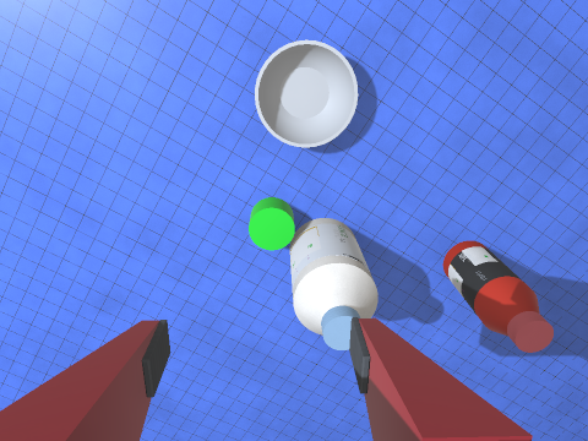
depth at the bowl @ (306, 93) - 376 millimeters
depth reading for the cylinder @ (271, 223) - 392 millimeters
farthest of the spot at pixel (556, 311) and the spot at pixel (310, 139) - The spot at pixel (556, 311)
the bottle @ (330, 281) vs the spot at pixel (426, 145) nearer - The bottle @ (330, 281)
the spot at pixel (5, 381) depth value - 483 millimeters
the spot at pixel (420, 325) distance to camera - 476 millimeters
